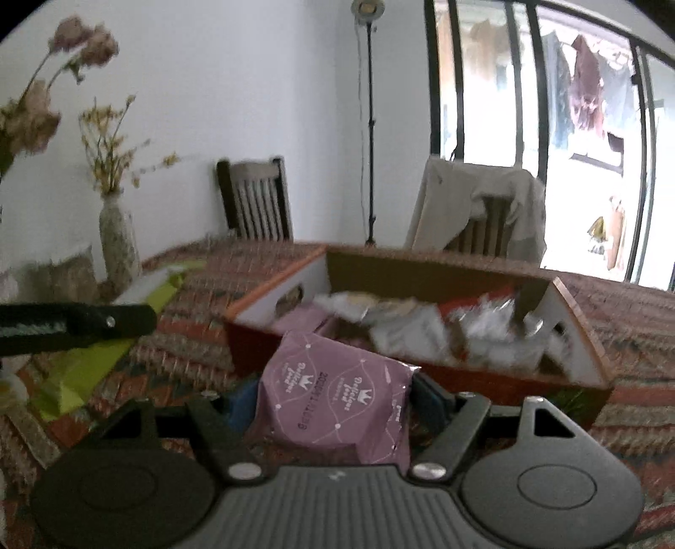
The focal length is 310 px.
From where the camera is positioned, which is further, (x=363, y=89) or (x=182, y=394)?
(x=363, y=89)

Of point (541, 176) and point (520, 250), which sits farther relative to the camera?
point (541, 176)

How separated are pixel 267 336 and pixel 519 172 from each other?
1.15m

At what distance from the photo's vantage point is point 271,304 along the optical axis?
33.3 centimetres

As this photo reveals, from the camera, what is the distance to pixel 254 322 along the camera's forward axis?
30.5cm

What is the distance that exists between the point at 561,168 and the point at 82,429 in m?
3.95

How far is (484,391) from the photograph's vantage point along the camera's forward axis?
0.20m

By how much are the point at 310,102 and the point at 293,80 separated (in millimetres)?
214

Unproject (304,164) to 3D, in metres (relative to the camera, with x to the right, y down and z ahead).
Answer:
(-0.170, -0.699, 1.456)

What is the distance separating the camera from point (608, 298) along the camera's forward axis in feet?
1.47

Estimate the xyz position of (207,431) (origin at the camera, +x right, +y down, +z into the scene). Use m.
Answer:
(-0.033, 0.032, 0.070)

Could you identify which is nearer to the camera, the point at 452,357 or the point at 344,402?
the point at 344,402

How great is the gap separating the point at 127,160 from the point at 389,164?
1617 mm

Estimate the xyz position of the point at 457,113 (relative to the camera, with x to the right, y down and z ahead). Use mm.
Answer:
(749, -1202, 1601)

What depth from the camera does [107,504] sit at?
36 mm

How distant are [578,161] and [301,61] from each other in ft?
10.56

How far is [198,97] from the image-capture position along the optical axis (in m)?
0.70

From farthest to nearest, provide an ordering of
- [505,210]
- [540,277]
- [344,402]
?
1. [505,210]
2. [540,277]
3. [344,402]

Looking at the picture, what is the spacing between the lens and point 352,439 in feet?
0.35

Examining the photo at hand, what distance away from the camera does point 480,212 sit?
3.520ft

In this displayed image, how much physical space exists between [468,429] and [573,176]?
390.9 cm

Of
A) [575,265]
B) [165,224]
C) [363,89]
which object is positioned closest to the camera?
[165,224]

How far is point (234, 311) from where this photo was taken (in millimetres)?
275
